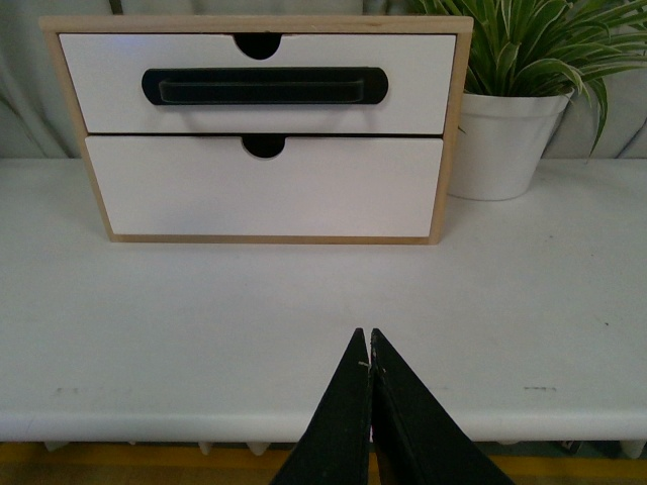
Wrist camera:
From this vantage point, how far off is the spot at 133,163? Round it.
37 cm

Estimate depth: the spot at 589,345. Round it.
30 cm

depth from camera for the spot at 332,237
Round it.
42 cm

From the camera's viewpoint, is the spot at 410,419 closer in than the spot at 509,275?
yep

